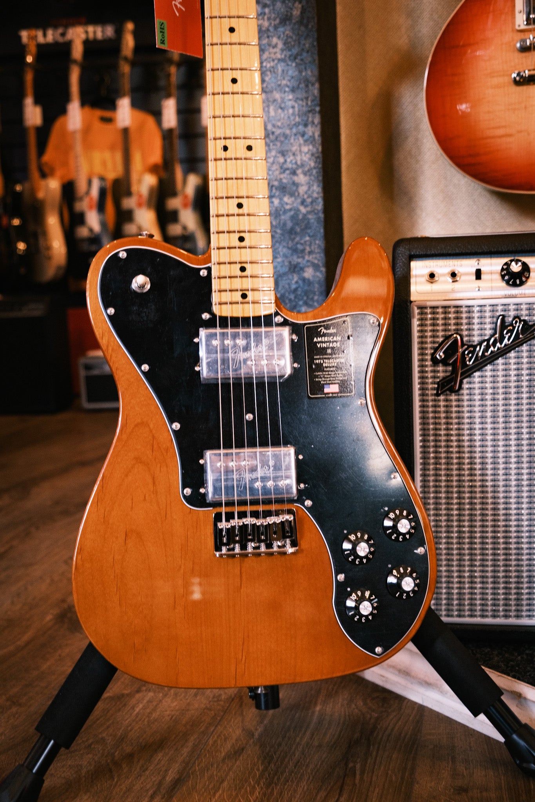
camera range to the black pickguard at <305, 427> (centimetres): 86
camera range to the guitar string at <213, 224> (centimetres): 87
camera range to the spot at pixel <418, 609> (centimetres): 86
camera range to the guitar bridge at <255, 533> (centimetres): 84
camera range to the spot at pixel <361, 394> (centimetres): 87
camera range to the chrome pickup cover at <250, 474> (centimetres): 86
